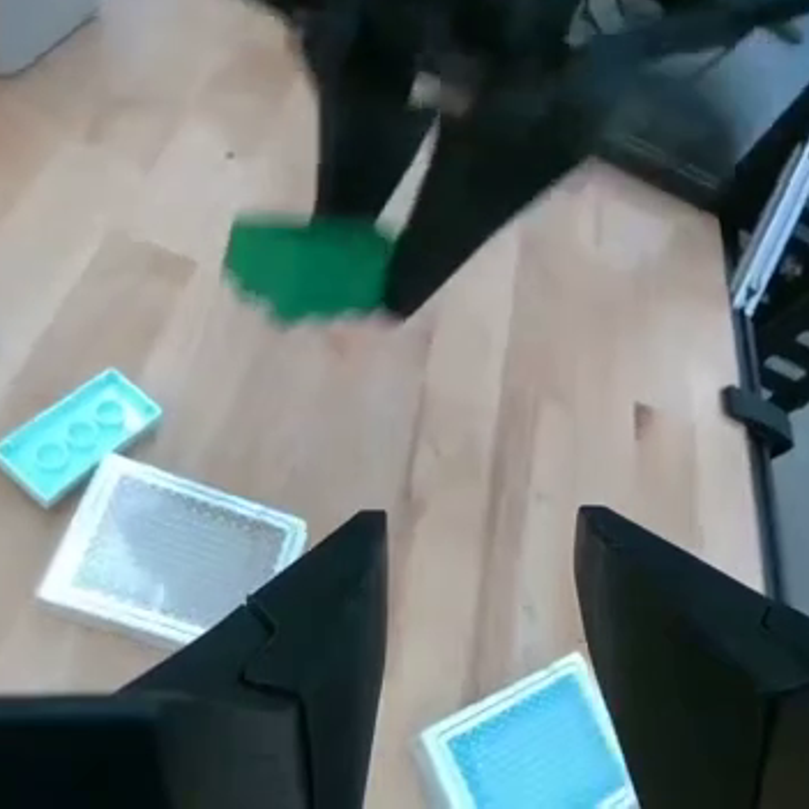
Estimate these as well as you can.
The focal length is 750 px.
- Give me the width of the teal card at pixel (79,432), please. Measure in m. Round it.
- I'd put it at 0.03 metres.
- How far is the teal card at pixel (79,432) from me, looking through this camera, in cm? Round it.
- I'd estimate 32 centimetres.
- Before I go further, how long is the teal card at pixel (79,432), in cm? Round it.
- I'd say 7 centimetres.
